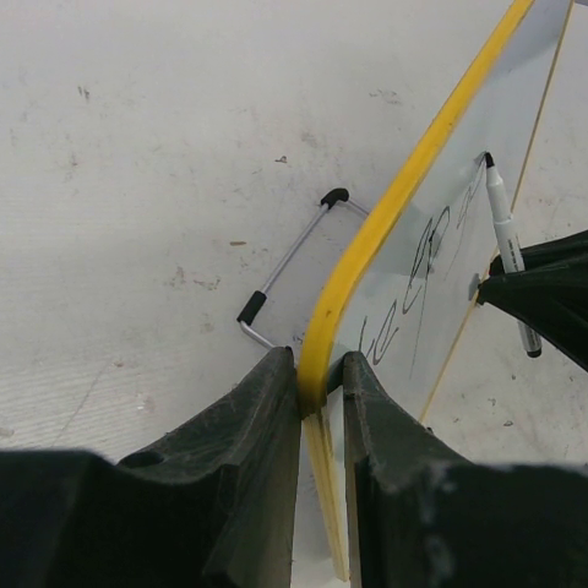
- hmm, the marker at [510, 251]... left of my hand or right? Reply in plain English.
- right
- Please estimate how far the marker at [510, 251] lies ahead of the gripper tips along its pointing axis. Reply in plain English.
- About 11.0 centimeters, forward only.
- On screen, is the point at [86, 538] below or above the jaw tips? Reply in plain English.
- The point at [86, 538] appears below the jaw tips in the image.
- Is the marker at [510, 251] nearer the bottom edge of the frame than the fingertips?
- No.
